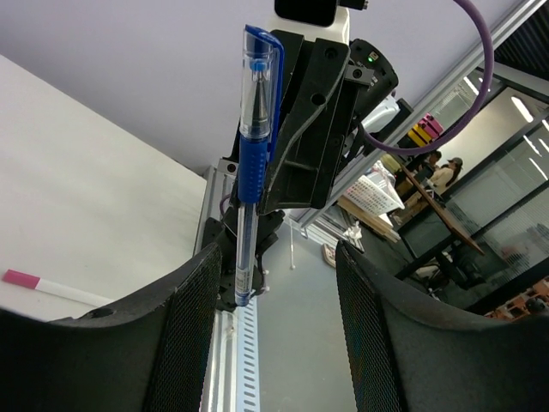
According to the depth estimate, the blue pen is 98mm from the camera.
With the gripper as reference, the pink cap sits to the left.
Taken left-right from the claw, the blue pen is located 3mm to the left.
